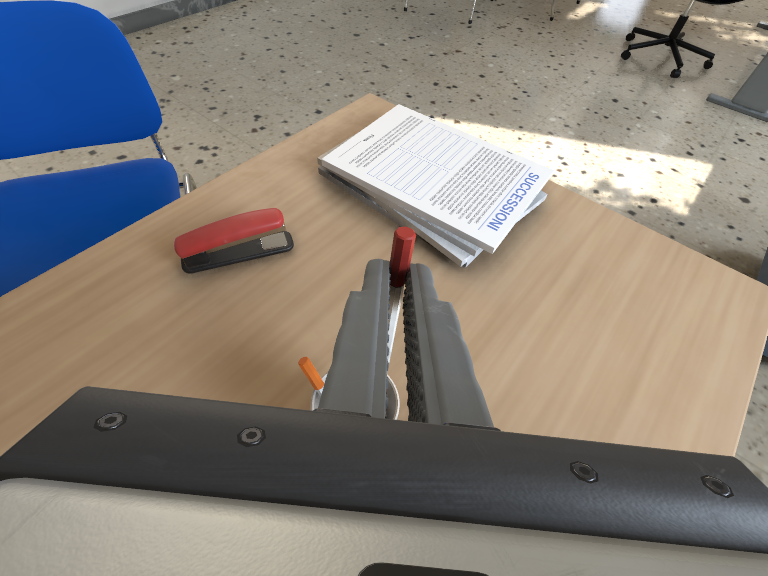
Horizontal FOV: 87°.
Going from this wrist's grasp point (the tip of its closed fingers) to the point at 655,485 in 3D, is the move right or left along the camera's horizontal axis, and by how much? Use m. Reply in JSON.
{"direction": "right", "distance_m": 0.041}

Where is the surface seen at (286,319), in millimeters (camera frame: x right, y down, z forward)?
(-121, 39, 501)

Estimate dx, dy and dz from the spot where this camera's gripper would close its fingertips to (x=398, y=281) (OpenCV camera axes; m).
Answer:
(0.001, -0.001, -0.008)

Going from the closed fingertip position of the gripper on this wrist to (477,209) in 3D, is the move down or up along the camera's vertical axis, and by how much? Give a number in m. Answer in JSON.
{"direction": "up", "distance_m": 0.108}

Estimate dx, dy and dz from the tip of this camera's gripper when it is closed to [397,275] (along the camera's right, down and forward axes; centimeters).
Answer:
(0.0, -0.4, -1.1)

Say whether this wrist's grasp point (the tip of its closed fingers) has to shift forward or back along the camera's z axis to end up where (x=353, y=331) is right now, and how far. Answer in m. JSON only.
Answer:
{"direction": "back", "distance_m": 0.078}

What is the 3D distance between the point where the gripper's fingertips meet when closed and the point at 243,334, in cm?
33.3

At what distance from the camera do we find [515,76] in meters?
2.459

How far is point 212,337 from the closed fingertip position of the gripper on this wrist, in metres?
0.350

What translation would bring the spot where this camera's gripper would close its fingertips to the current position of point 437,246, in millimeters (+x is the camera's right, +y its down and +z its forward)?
(68, -56, 356)

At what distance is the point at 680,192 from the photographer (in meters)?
1.862

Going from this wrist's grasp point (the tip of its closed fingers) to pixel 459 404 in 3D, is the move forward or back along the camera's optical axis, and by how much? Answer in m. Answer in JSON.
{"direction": "back", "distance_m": 0.107}

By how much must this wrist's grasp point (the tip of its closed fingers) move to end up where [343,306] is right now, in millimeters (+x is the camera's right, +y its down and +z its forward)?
(-58, 26, 309)

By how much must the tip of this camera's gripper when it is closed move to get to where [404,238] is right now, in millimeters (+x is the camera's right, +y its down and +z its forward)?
(3, -20, -27)

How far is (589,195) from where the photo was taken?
1.817 metres

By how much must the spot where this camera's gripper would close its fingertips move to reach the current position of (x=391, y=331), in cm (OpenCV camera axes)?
(-0.2, 2.7, 2.3)

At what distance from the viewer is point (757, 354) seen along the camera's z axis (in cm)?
50.5

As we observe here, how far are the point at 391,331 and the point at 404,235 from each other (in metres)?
0.069
